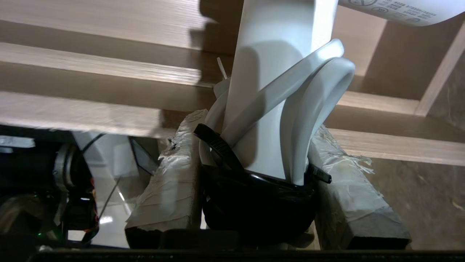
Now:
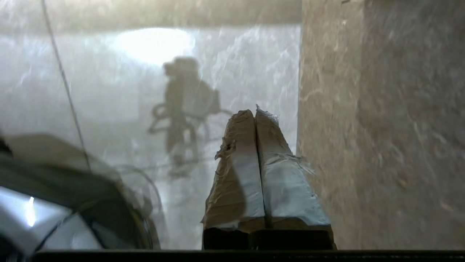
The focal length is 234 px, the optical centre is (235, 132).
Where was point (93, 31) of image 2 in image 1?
out of view
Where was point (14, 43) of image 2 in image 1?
out of view
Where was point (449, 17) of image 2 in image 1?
out of view
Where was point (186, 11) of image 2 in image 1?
out of view
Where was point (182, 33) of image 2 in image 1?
out of view
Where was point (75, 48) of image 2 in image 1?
out of view
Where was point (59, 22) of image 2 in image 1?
out of view
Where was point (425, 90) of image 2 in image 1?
out of view
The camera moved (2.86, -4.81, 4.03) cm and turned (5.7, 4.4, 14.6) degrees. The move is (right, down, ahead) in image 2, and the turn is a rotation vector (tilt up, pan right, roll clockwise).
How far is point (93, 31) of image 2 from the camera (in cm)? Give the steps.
Same point in image 1: out of view, so can't triangulate
Depth: about 48.1 cm
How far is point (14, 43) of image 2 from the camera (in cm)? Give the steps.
Same point in image 1: out of view, so can't triangulate
Depth: about 46.8 cm
